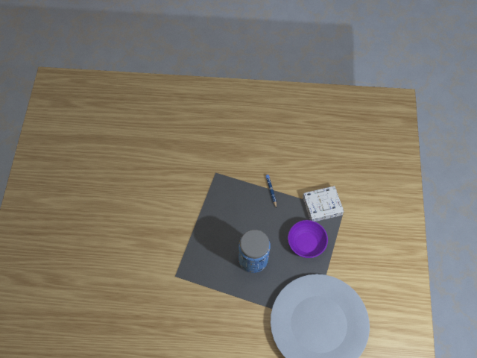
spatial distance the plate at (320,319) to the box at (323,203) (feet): 1
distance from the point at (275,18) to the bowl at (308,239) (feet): 5
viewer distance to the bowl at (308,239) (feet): 5
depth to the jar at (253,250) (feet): 5
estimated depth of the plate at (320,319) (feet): 5
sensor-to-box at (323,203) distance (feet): 5
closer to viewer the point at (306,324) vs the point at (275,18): point at (306,324)
